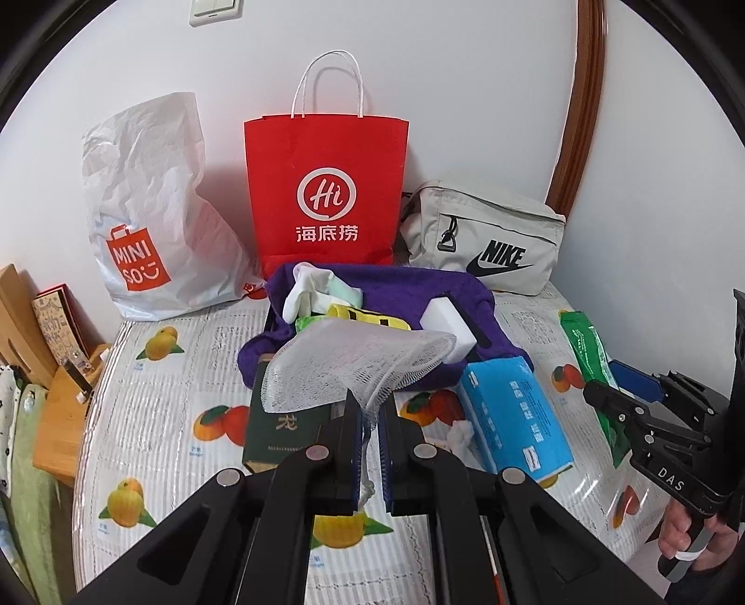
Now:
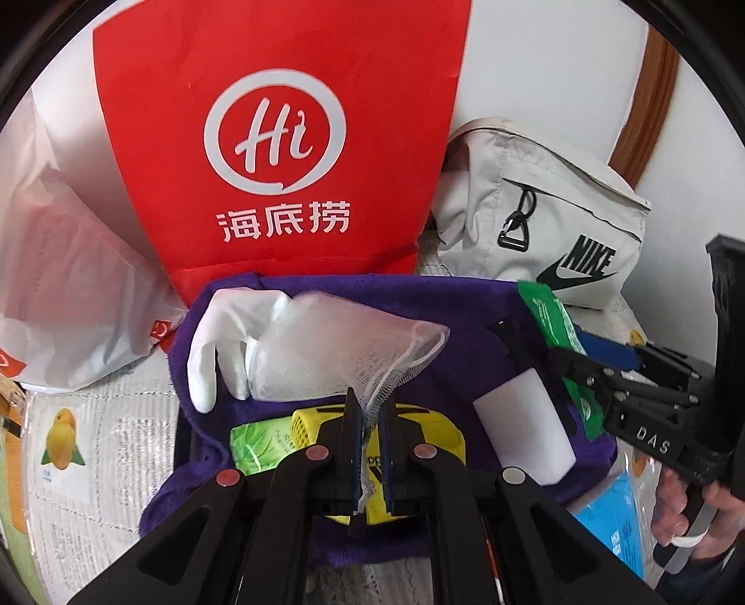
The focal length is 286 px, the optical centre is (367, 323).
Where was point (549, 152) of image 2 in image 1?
[466, 195]
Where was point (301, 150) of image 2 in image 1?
[337, 202]
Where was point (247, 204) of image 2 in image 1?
[312, 224]
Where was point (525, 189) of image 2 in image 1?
[452, 217]
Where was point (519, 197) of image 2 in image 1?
[449, 222]
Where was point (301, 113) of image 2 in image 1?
[338, 186]
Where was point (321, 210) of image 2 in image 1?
[345, 229]
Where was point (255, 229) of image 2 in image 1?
[313, 236]
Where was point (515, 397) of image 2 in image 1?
[433, 306]
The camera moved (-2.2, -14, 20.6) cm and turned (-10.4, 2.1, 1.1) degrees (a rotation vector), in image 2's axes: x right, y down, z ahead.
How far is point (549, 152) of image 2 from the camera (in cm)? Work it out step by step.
Match in image 1: (466, 195)
Lens distortion: too large to triangulate
Depth ≈ 19.6 cm
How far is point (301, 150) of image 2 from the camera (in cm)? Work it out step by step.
Match in image 1: (337, 202)
Lens distortion: too large to triangulate
Depth ≈ 14.6 cm
